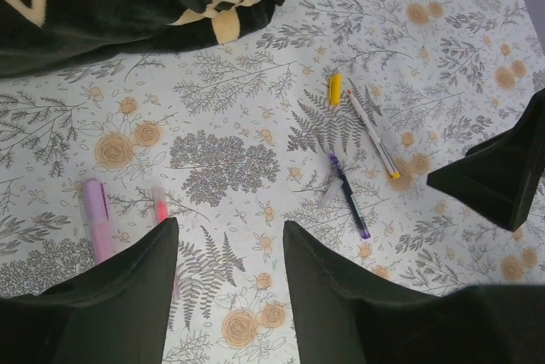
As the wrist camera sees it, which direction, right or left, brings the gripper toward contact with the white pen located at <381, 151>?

right

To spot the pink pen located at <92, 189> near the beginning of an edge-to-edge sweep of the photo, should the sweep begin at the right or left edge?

left

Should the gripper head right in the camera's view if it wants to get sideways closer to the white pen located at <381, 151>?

yes

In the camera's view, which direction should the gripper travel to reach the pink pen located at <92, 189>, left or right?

left

